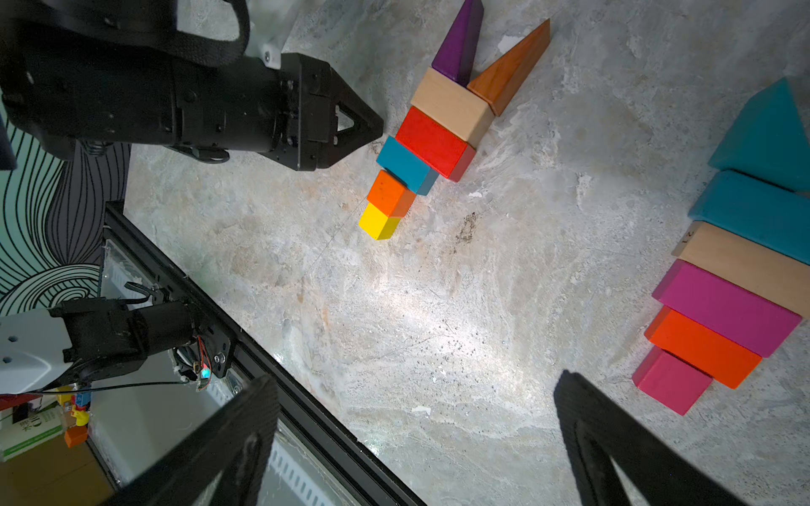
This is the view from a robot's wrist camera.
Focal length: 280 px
Query: If crop_x is updated from the beige block at <445, 100>'s center x to the pink block at <746, 318>'s center x, does the crop move toward the right or left?
Result: right
Query: With pixel x growing to the right, is the x of the orange cube at <392, 197> minus the x of the pink block at <746, 318> negative or positive?
Result: negative
Query: In pixel coordinates with the origin at the top-left and y increasing downward, which has the larger y value: the orange cube at <392, 197> or the pink block at <746, 318>?
Result: the pink block
Query: When handing tools across in bottom-to-top image order, which of the orange cube at <392, 197> or the beige block at <445, 100> passes over last?
Result: the beige block
